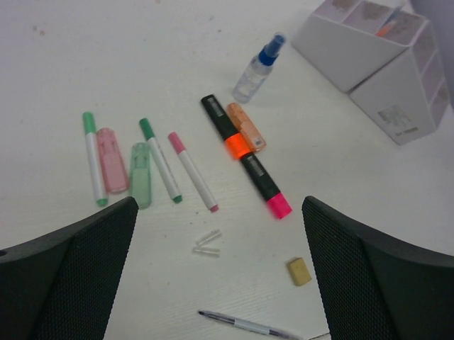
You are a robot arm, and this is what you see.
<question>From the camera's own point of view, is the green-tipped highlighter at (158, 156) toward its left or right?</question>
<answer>left</answer>
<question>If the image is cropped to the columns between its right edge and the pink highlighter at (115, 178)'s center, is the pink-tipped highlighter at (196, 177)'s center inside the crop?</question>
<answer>yes</answer>
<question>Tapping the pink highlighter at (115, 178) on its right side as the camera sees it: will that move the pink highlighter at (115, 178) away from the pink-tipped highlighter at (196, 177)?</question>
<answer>yes</answer>
